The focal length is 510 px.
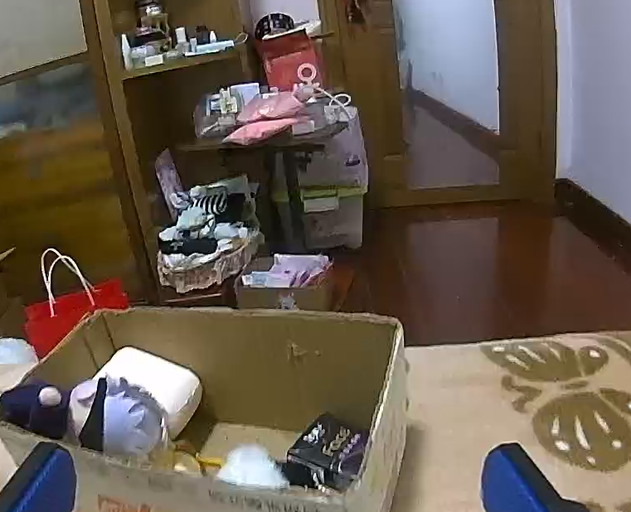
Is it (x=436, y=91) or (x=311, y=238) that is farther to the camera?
(x=436, y=91)

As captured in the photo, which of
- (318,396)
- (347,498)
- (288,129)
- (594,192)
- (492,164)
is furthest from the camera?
(492,164)

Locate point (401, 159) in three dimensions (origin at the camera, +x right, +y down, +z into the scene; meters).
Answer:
(0.340, -0.381, 1.974)

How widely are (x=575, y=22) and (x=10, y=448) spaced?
83.09 inches

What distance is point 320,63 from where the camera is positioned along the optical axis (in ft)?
5.67

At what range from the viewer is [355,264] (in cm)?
167.8

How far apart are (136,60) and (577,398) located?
127.3 centimetres

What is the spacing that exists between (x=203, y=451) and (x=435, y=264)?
135.4cm

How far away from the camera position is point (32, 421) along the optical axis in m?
0.27

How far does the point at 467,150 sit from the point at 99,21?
1.46 meters

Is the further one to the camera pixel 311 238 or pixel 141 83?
pixel 311 238

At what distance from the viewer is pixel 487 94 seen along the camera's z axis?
6.197 feet

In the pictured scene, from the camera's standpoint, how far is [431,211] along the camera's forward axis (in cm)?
204.3

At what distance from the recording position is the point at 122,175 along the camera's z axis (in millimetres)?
1321

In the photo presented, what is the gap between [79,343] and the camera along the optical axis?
360 millimetres

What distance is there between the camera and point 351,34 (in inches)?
68.78

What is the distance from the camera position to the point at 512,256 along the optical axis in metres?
1.65

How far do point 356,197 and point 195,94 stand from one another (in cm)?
59.3

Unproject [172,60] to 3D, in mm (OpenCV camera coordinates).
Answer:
(-361, -515, 1230)

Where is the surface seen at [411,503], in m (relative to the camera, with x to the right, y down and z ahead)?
(0.067, 0.163, 0.309)

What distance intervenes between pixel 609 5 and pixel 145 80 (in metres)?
1.53

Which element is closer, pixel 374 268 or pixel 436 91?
pixel 374 268

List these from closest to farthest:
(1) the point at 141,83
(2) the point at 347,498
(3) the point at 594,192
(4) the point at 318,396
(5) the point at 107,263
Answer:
(2) the point at 347,498
(4) the point at 318,396
(1) the point at 141,83
(5) the point at 107,263
(3) the point at 594,192
